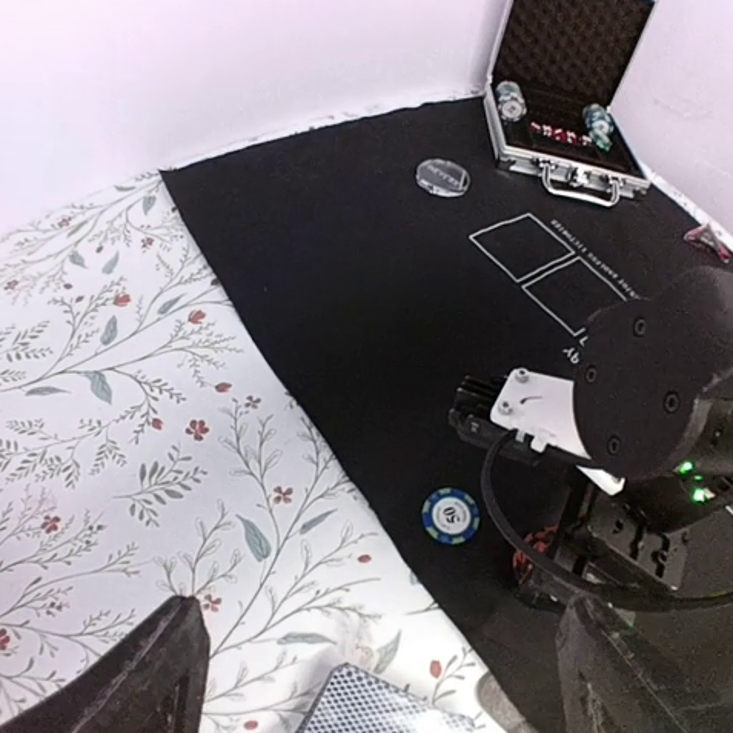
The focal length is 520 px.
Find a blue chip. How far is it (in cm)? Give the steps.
Location: (451, 514)
Edge pixels: (430, 495), (470, 536)
Span in the image = sqrt((470 - 430)^2 + (536 - 495)^2) = 57 px
Physical span ≈ 3.9 cm
Distance = focal length * physical span / span in the image = 520 * 3.9 / 57 = 35.6 cm
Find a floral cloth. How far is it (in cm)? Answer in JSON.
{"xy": [108, 444], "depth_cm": 33.6}
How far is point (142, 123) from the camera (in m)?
0.472
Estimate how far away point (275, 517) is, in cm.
32.7
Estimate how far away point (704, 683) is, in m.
0.277
